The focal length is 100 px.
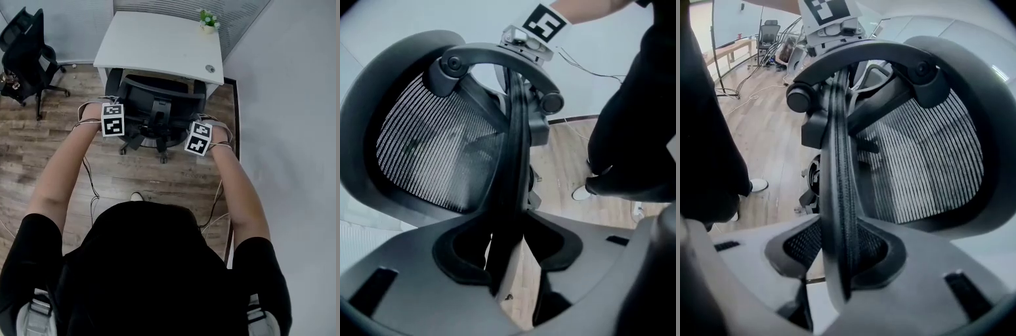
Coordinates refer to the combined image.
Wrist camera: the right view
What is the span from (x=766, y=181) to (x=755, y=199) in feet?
0.683

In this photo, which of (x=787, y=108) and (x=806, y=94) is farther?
(x=787, y=108)

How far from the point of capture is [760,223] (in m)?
0.647

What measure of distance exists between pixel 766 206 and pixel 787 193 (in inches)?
9.53

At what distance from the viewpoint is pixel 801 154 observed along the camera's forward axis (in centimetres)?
105.9

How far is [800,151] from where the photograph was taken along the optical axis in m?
1.063

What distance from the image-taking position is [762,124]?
3.142 feet

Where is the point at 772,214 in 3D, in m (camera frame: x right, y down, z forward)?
(-0.689, 0.439, 0.727)

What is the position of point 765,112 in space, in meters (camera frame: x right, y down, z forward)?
(-1.151, -0.779, 1.014)

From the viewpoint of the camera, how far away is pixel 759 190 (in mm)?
742

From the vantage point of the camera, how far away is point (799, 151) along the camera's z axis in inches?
41.82

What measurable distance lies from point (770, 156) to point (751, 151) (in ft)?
0.806

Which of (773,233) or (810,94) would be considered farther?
(810,94)

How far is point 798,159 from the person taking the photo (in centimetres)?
102.6

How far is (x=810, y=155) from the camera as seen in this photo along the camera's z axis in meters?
1.097

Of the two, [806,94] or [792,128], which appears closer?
[806,94]

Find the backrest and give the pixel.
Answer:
(922,164)

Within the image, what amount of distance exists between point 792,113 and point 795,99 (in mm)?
1462
